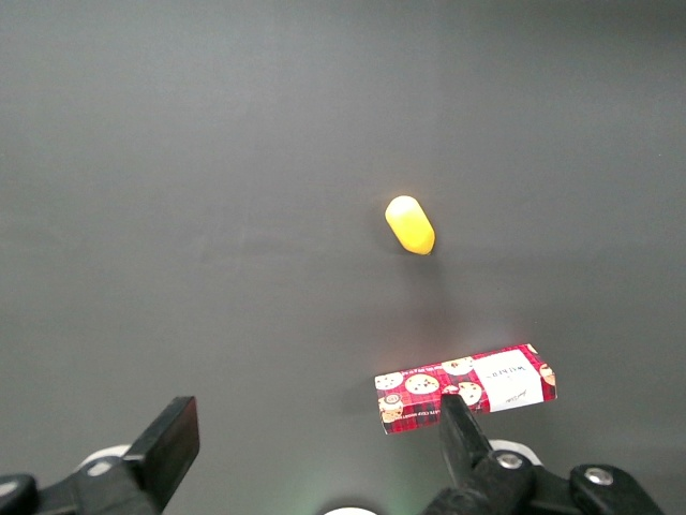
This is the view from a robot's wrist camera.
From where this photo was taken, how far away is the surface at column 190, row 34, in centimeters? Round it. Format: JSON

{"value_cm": 52}

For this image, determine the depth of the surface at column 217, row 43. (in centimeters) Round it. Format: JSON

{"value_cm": 52}

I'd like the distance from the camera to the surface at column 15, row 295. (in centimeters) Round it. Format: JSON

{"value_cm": 60}

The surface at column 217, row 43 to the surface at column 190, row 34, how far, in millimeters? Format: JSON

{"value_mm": 35}

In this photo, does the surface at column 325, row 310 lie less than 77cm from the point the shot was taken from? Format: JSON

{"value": true}

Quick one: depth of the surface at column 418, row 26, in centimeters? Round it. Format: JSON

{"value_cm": 52}

